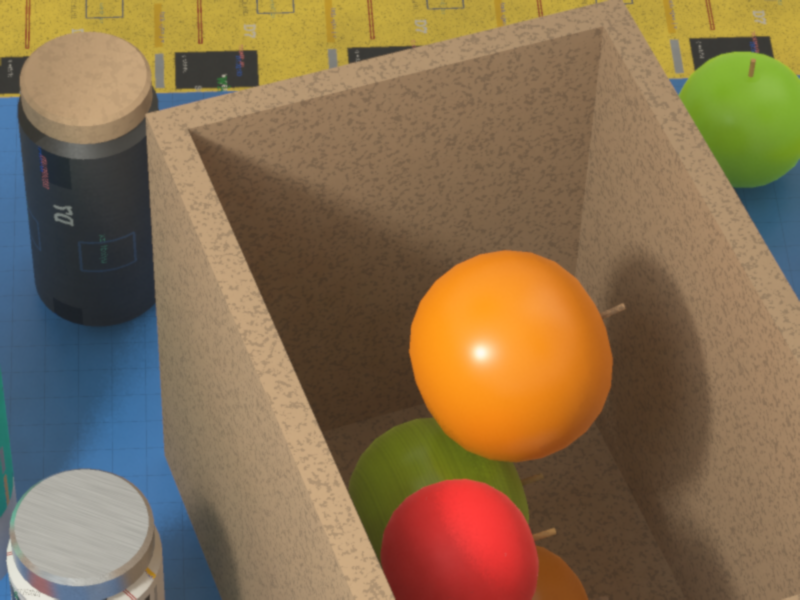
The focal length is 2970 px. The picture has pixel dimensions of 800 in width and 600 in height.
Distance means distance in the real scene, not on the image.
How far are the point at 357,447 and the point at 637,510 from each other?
0.417 feet

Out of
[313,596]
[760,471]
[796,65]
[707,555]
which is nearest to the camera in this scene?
[313,596]

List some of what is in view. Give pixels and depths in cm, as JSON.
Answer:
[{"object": "jar", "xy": [88, 176], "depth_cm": 127.7}]

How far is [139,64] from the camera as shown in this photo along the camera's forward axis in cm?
127.7

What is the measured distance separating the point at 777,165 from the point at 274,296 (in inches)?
11.26

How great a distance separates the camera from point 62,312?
135.4 centimetres

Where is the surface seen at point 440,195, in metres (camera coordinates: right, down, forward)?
(0.017, -0.043, 1.229)

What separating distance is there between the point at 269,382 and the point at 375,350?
0.23 metres

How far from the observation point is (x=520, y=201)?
1251 mm

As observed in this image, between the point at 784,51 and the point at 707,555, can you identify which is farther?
the point at 784,51

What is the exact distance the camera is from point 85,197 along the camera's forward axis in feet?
4.22

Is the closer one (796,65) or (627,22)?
(627,22)

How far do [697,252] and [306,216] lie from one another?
0.17 metres

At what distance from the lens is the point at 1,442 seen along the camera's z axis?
1.22 m

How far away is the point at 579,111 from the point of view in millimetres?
1220

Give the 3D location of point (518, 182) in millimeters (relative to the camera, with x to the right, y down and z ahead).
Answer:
(50, -49, 1241)

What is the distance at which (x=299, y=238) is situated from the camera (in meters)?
1.22

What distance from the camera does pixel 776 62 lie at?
1.41 m
